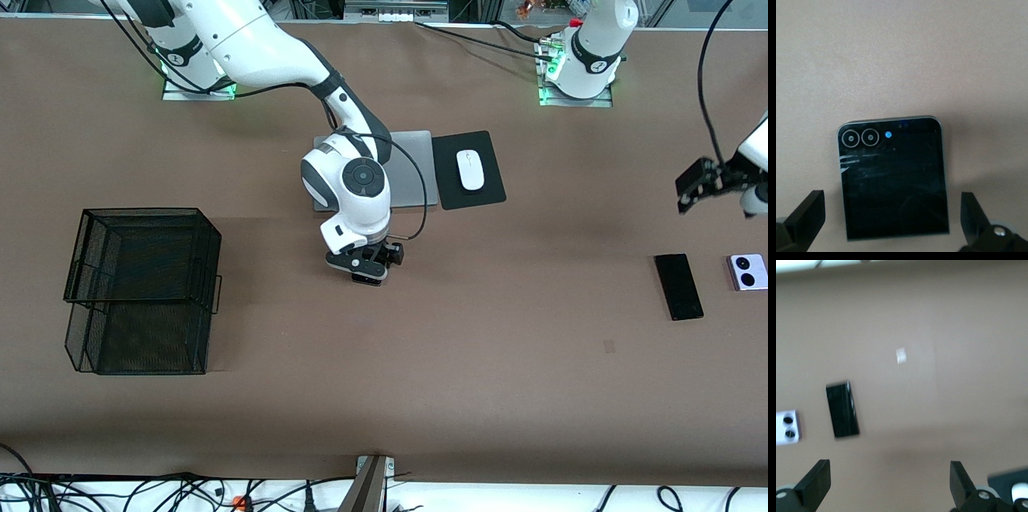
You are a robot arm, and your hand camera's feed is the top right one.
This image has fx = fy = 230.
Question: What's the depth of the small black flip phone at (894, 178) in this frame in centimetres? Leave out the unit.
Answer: 15.9

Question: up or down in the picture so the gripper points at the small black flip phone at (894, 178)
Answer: up

